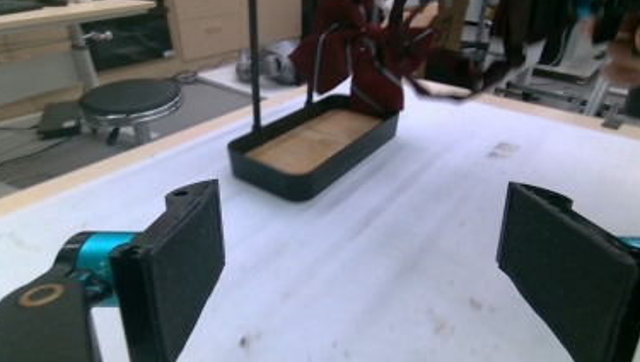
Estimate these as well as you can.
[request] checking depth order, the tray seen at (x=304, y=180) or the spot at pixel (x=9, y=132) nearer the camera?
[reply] the tray seen at (x=304, y=180)
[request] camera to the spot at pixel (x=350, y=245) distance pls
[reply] around 28.2 cm
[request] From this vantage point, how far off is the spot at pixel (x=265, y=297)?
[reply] around 23.9 cm
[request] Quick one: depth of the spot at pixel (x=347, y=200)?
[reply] around 33.2 cm
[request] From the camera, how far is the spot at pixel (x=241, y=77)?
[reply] around 253.7 cm
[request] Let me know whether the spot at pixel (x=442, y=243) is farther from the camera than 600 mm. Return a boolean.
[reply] false
